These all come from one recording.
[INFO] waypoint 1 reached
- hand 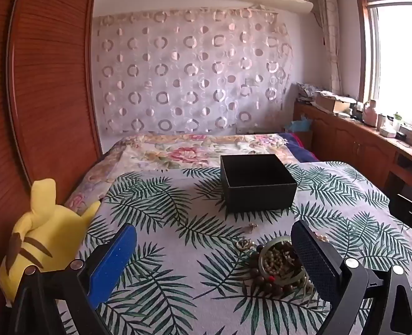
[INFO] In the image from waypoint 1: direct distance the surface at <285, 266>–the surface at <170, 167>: 93.4 cm.
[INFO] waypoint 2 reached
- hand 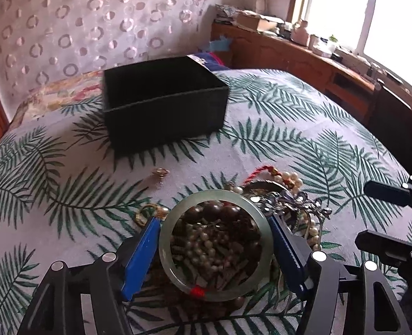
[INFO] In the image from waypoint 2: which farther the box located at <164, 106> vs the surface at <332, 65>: The surface at <332, 65>.
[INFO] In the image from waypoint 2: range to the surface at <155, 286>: 11.1 cm.
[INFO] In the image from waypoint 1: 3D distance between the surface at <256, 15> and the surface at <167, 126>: 169.9 cm.
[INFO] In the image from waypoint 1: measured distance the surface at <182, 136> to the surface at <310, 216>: 132.0 cm.
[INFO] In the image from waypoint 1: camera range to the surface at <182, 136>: 153.1 cm.
